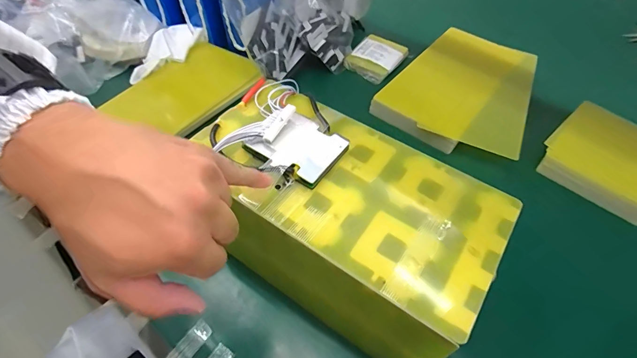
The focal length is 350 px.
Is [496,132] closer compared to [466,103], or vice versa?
[496,132]

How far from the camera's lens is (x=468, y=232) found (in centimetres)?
27.5

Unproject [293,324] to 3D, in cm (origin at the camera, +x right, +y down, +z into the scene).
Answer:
(-2.6, 15.1, 36.3)

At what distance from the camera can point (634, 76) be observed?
0.660 meters

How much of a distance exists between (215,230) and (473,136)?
1.318ft

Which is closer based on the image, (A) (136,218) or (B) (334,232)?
(A) (136,218)

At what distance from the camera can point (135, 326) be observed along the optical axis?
51.4cm

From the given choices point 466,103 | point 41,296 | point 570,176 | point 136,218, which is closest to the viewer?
point 136,218

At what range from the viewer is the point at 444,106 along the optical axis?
0.559 m

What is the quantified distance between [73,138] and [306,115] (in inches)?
7.87

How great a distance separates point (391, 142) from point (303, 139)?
84 mm

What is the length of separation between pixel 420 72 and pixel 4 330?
2.693 ft

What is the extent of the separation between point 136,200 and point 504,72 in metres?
0.591

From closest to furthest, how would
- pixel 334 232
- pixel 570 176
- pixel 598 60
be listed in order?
1. pixel 334 232
2. pixel 570 176
3. pixel 598 60

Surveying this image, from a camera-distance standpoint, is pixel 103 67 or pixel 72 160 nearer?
pixel 72 160

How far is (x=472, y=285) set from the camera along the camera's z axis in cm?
24.9

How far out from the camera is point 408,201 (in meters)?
0.293

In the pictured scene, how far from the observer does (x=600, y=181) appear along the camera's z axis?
45.3 centimetres

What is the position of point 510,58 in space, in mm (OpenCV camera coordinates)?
(322, -203, 588)

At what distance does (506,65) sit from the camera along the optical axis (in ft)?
1.909

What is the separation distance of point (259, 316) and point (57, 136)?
26.4 cm

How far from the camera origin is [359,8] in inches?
25.43

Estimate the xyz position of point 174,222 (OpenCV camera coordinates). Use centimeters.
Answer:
(-7.2, 2.2, 17.5)
